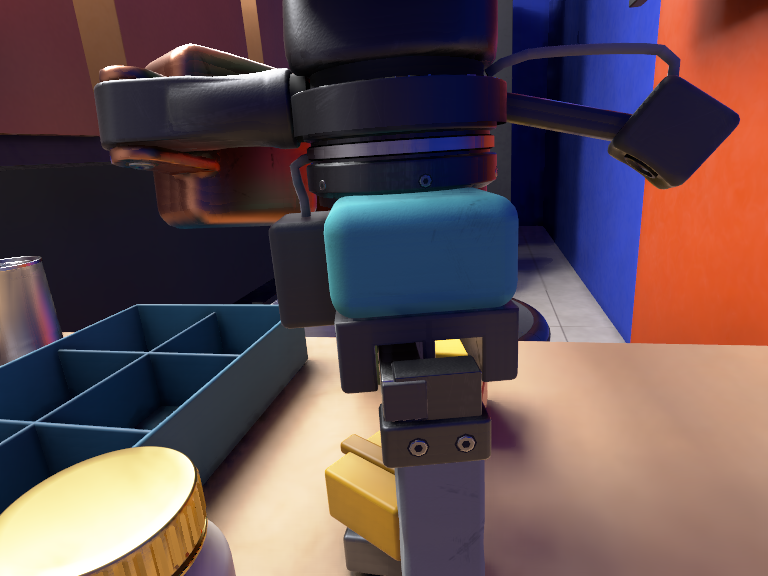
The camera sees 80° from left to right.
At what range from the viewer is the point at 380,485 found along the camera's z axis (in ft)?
0.586

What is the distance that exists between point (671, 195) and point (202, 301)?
1.629 metres

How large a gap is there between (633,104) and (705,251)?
164.3 centimetres

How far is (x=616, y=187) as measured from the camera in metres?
2.239

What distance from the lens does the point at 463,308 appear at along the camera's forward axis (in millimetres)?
115

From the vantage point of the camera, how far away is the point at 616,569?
184 millimetres

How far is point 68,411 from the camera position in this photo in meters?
0.257

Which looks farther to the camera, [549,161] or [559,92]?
[549,161]

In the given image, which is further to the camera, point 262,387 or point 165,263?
point 165,263

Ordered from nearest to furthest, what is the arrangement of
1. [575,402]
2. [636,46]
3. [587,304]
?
[636,46] → [575,402] → [587,304]

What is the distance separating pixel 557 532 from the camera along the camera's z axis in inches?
7.99

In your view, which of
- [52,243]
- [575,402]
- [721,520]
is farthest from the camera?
[52,243]

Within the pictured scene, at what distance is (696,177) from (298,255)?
72.9 cm

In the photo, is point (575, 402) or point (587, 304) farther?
point (587, 304)

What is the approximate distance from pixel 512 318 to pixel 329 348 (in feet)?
1.031

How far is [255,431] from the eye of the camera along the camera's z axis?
0.295 metres

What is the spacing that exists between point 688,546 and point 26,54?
0.959 meters

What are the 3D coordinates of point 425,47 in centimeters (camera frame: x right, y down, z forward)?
(1.1, -6.3, 12.0)

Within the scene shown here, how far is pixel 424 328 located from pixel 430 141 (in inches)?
2.03

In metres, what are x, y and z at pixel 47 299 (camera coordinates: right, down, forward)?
(-0.310, 0.011, 0.422)

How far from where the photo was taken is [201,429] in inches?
9.71

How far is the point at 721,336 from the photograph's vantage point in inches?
23.71

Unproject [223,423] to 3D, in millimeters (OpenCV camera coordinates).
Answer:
(-93, 79, 267)
